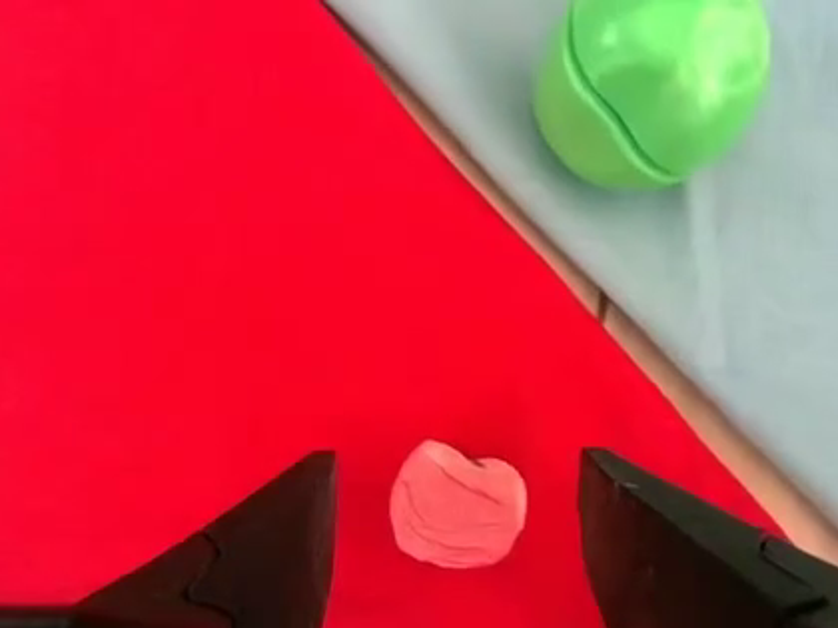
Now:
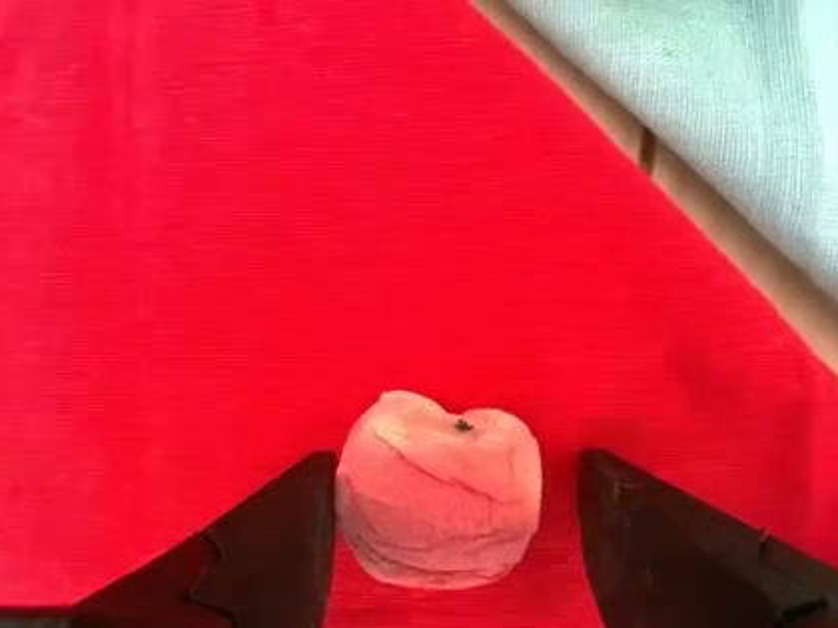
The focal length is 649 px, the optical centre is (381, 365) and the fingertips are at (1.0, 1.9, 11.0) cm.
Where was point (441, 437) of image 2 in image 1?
[468, 465]
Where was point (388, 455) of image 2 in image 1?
[434, 469]
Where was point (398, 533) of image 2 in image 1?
[436, 519]
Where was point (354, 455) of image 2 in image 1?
[412, 467]
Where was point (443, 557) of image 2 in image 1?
[464, 537]
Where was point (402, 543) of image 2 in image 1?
[437, 526]
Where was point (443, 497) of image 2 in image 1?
[468, 498]
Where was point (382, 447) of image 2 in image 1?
[431, 464]
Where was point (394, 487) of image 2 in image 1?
[436, 489]
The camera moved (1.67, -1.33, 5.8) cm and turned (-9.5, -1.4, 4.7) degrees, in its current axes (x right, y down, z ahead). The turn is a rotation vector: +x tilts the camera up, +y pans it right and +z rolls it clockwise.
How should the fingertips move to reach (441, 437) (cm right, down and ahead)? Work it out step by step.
Match in image 1: (468, 465)
Lens distortion: small
Without the rotation = (468, 465) rotated by (9.5, 1.4, -4.7) degrees = (487, 349)
Shift in y = 349 − 437 = -88 px
Pixels from centre = 349 − 365 = -16 px
Depth = (focal length × move down − pixels from centre × move ahead) ÷ shift = (649 × (-1.33) − (-16) × 5.8) ÷ (-88) = (-863.17 − (-92.8)) ÷ (-88) = -770.37 ÷ (-88) = 8.8 cm
Right of the camera = (x − centre x) × depth ÷ focal length = (441 − 381) × 8.8 ÷ 649 = 0.8 cm
Down from the camera = (y − centre y) × depth ÷ focal length = (437 − 365) × 8.8 ÷ 649 = 1.0 cm
Offset = (right, down, depth) − fingertips = (0.8, 1.0, 8.8) − (1.0, 1.9, 11.0) = (-0.2, -0.9, -2.2) cm
Between the fingers? maybe
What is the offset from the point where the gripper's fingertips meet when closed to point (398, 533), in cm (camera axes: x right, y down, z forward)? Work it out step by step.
Match in image 1: (436, 519)
Lens distortion: small
Without the rotation = (436, 519) rotated by (9.5, 1.4, -4.7) degrees = (458, 404)
Shift in y = 404 − 533 = -129 px
Pixels from centre = 404 − 365 = 39 px
Depth = (focal length × move down − pixels from centre × move ahead) ÷ shift = (649 × (-1.33) − 39 × 5.8) ÷ (-129) = (-863.17 − 226.2) ÷ (-129) = -1089.37 ÷ (-129) = 8.4 cm
Right of the camera = (x − centre x) × depth ÷ focal length = (398 − 381) × 8.4 ÷ 649 = 0.2 cm
Down from the camera = (y − centre y) × depth ÷ focal length = (533 − 365) × 8.4 ÷ 649 = 2.2 cm
Offset = (right, down, depth) − fingertips = (0.2, 2.2, 8.4) − (1.0, 1.9, 11.0) = (-0.8, 0.3, -2.6) cm
Between the fingers? yes
